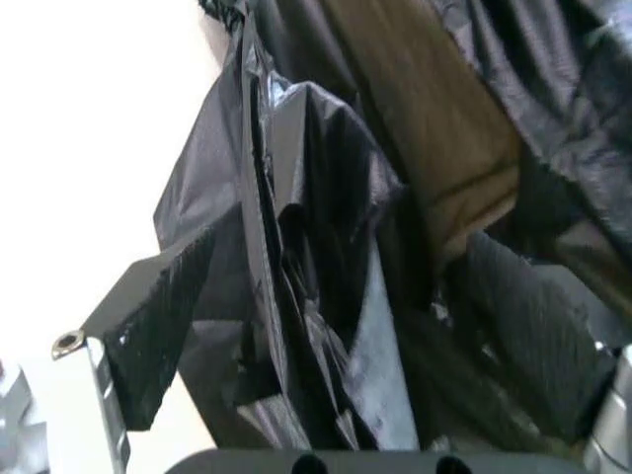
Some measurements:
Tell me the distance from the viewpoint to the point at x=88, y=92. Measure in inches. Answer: Roughly 8.4 in from the viewpoint.
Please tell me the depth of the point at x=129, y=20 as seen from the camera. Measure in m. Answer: Close to 0.220 m.
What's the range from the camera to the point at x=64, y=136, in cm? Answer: I'd say 20.8 cm.
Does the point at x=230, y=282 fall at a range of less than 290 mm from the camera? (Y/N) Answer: Y.
